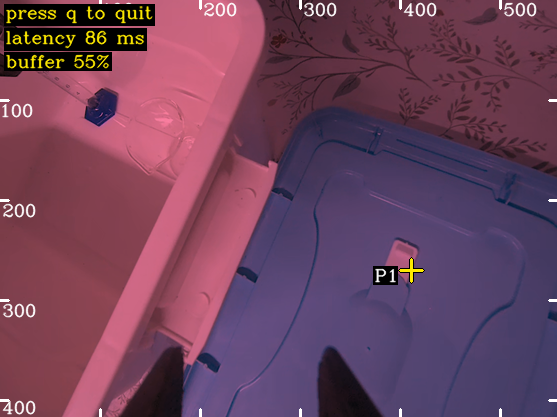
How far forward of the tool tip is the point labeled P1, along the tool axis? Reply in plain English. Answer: 14.3 cm.
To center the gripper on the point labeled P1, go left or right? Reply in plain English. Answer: Right, as far as I can tell.
